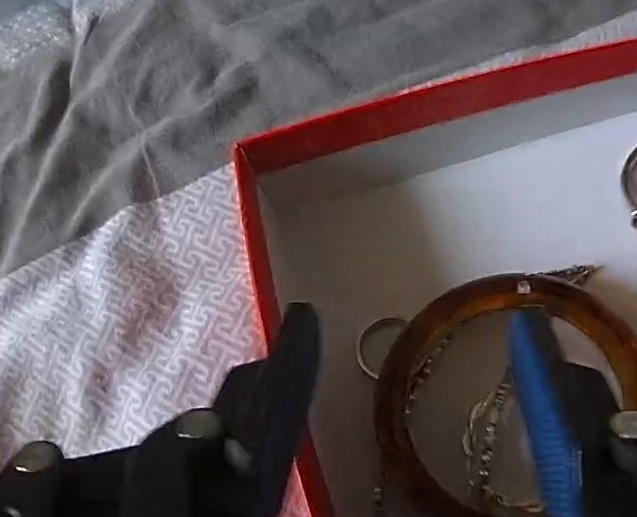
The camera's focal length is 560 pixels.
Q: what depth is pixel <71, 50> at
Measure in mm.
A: 269 mm.
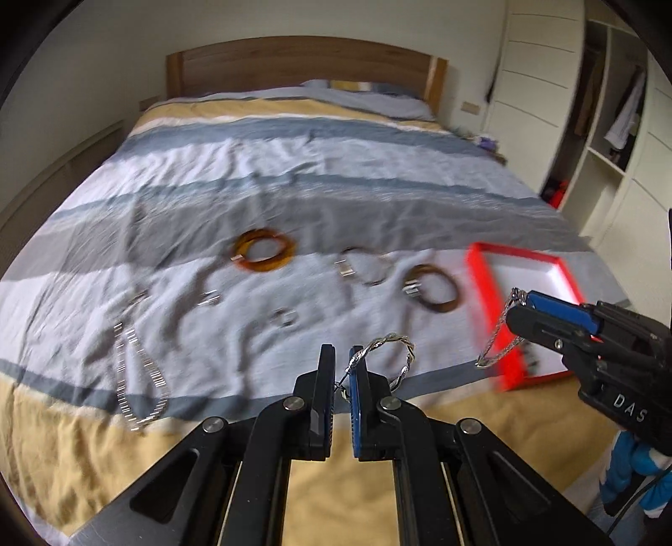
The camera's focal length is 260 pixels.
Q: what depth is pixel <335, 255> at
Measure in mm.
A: 336 mm.
